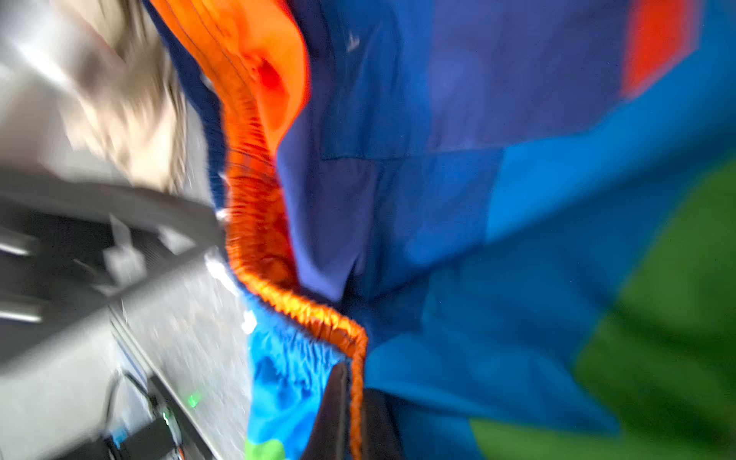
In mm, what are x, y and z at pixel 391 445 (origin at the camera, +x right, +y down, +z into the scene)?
(9, 48, 62)

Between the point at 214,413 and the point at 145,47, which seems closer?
the point at 145,47

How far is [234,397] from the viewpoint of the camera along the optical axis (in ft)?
0.995

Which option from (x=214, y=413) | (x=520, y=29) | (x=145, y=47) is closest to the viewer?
(x=520, y=29)

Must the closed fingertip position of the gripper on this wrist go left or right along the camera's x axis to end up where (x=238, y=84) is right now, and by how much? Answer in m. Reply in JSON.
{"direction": "left", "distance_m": 0.062}

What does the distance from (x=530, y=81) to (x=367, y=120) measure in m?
0.070

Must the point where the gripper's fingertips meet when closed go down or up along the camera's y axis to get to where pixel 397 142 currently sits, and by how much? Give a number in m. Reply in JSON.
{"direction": "up", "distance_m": 0.092}

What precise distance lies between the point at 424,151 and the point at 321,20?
0.092 m

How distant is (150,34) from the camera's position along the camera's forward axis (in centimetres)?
25.6

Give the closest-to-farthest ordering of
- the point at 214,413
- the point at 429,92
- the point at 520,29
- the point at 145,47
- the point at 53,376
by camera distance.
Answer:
1. the point at 520,29
2. the point at 429,92
3. the point at 145,47
4. the point at 214,413
5. the point at 53,376

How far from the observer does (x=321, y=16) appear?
0.469 ft

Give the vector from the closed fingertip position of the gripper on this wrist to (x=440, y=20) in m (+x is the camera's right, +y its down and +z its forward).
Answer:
(0.037, -0.132, 0.013)

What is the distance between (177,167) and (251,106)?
0.667 ft

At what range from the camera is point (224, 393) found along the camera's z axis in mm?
317

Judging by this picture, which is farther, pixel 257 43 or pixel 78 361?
pixel 78 361

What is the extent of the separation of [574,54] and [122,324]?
2.449 feet

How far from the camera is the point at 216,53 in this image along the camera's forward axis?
0.141m

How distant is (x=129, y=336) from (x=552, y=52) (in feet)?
2.356

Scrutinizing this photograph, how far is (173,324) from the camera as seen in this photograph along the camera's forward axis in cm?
37.7

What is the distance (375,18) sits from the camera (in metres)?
0.125

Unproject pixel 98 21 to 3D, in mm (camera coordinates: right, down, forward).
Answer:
(-264, -203, 267)

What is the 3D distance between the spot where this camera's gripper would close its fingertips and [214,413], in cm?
35.4

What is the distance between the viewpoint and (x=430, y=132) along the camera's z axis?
0.118 metres

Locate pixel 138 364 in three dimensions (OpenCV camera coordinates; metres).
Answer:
(-0.417, 0.245, 0.502)

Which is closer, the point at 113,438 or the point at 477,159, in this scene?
the point at 477,159

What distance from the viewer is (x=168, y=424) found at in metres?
0.400

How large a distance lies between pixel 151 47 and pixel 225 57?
0.633ft
